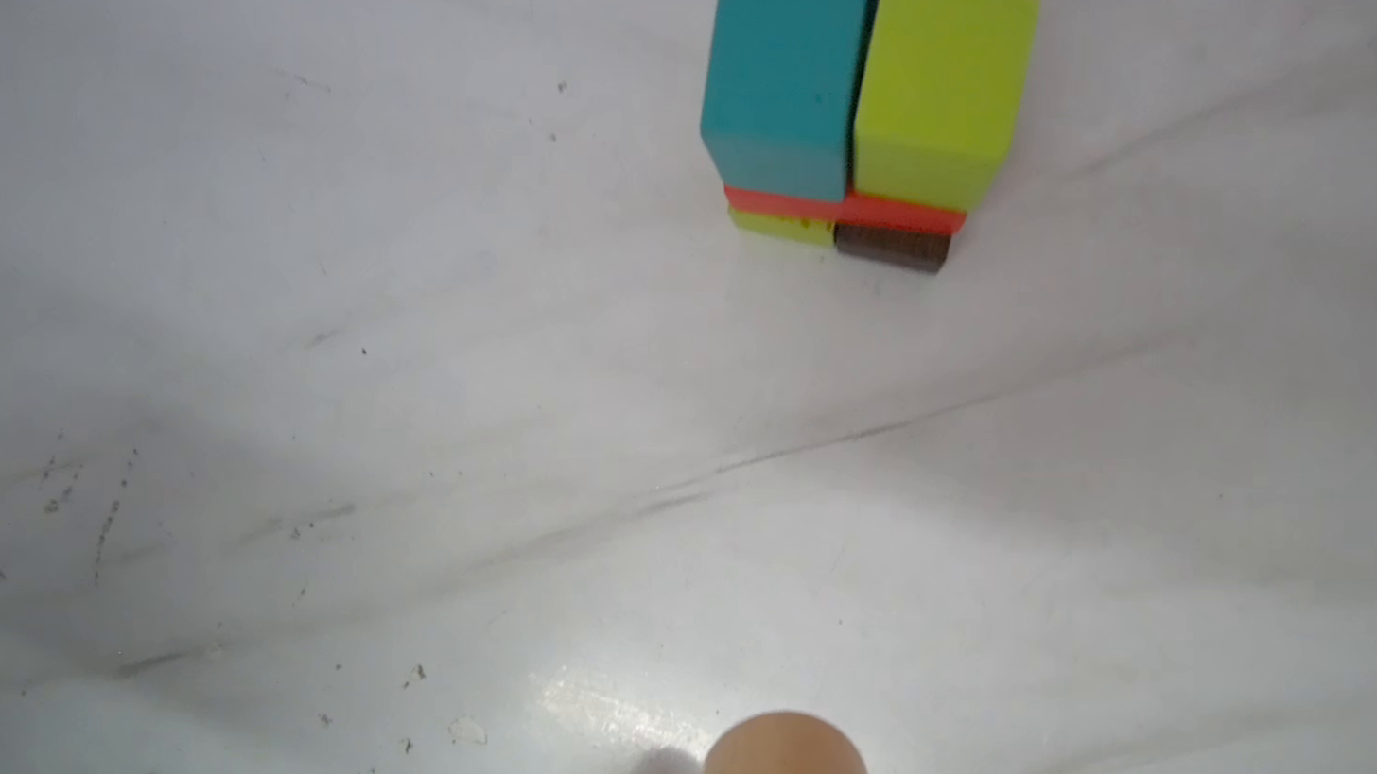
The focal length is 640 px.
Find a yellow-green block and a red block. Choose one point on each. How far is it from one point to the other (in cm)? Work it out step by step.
Yellow-green block: at (953, 28), depth ≈ 12.0 cm
Red block: at (859, 210), depth ≈ 15.8 cm
Difference across the image ≈ 2.2 cm
Depth difference = 15.8 − 12.0 = 3.8 cm
Straight-line distance = √(difference across the image² + depth difference²) = √(2.2² + 3.8²) = 4.4 cm
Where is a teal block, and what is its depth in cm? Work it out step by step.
Location: (790, 17)
Opposite edges: (708, 74), (856, 90)
Span in pixels = √((856 − 708)² + (90 − 74)²) = 149 px
Real span ≈ 3.0 cm
Depth = focal length × real span / span in pixels = 640 × 3.0 / 149 = 12.9 cm
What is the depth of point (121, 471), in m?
0.217
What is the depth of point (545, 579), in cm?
20.2
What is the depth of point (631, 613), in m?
0.200
